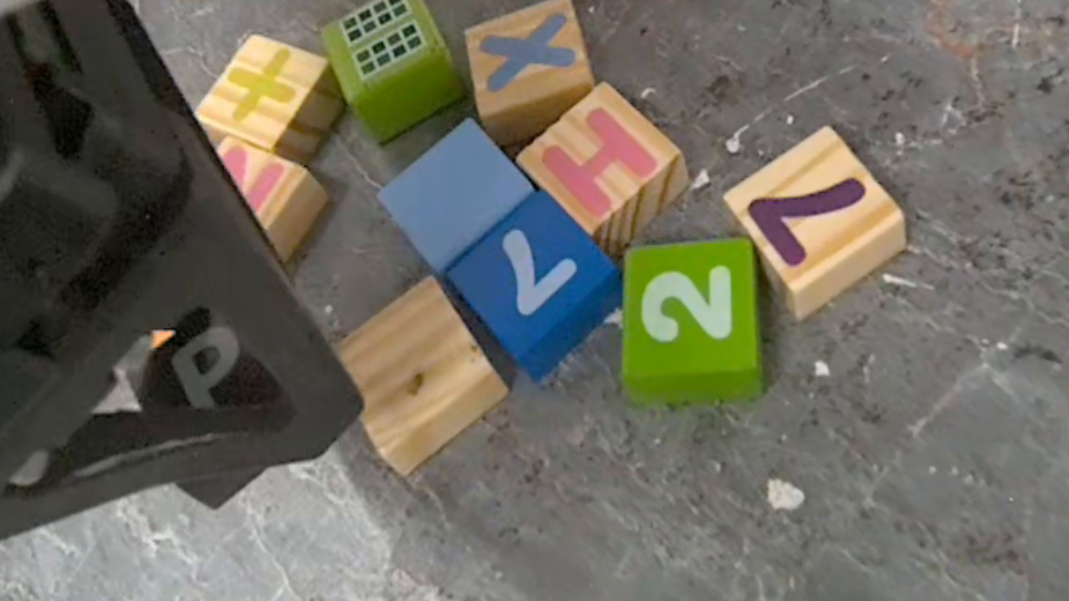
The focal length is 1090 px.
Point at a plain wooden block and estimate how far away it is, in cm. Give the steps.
Location: (429, 384)
Endpoints: (373, 319), (459, 433)
Size in pixels = √((459 − 373)² + (433 − 319)²) = 143 px
Real size ≈ 3.2 cm
Distance from the camera = focal length × real size / size in pixels = 1090 × 3.2 / 143 = 24.4 cm
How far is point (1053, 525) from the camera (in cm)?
21.3
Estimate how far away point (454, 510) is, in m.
0.241
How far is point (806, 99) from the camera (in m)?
0.274
